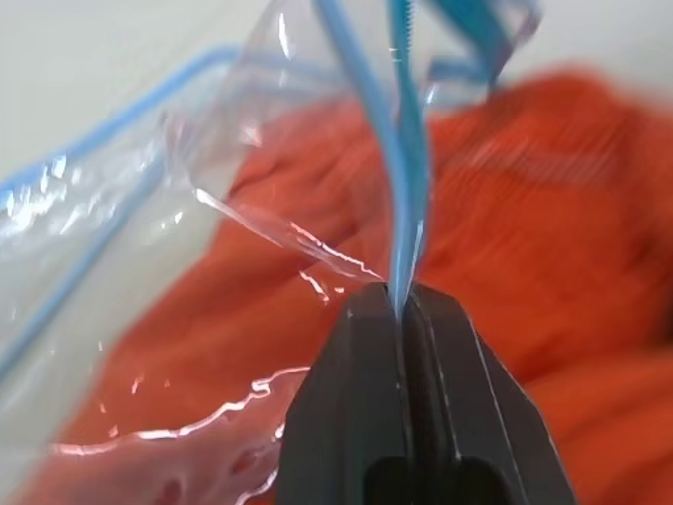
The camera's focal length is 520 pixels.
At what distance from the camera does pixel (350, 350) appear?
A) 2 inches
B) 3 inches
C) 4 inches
B

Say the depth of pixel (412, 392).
3 inches

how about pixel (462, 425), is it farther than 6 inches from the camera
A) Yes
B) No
B

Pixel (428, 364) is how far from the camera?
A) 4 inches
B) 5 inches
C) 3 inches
C

